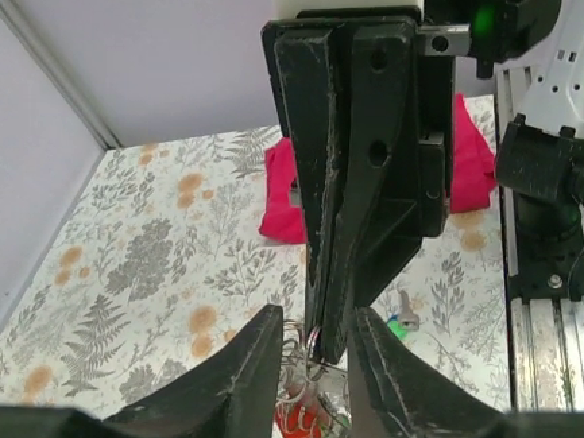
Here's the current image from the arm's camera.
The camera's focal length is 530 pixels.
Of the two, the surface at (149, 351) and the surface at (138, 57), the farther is the surface at (138, 57).
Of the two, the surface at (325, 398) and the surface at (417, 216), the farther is the surface at (417, 216).
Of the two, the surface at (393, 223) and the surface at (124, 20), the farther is the surface at (124, 20).
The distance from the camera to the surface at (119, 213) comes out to 34.6 inches.
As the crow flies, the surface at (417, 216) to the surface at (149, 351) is 20.5 inches.
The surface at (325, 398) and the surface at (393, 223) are 3.1 inches apart.
